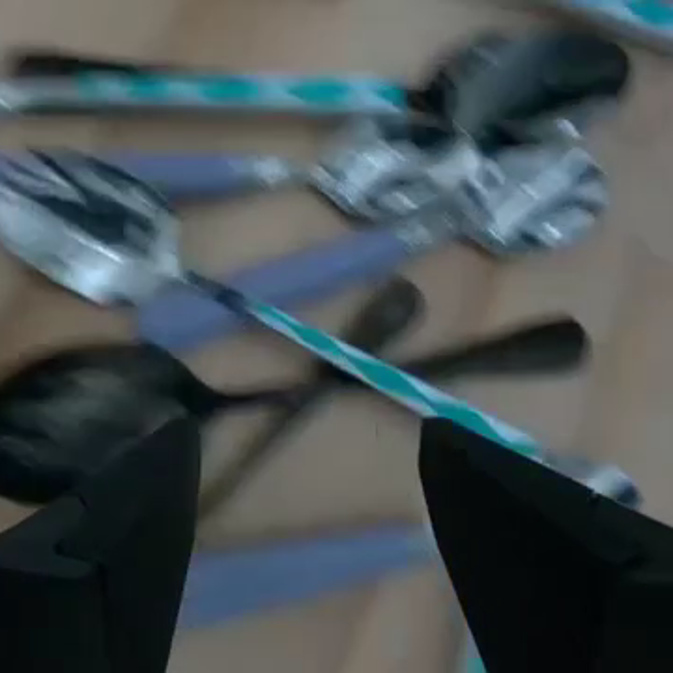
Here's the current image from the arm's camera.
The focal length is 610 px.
[INFO] the dark spoon at 85,400 horizontal side vs hand: Left.
[INFO] forward reach from the jaw tips to the dark spoon at 85,400: 0.040 m.
